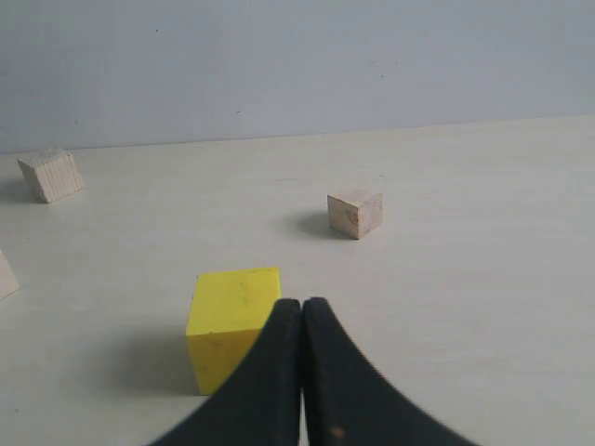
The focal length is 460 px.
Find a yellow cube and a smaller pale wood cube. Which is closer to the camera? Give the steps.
Yellow cube: at (234, 301), depth ≈ 31.0 cm
Smaller pale wood cube: at (354, 208), depth ≈ 43.8 cm
Compare the depths: 31.0 < 43.8
Closer: yellow cube
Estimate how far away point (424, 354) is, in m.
0.334
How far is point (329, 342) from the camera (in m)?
0.091
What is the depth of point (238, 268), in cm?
43.5
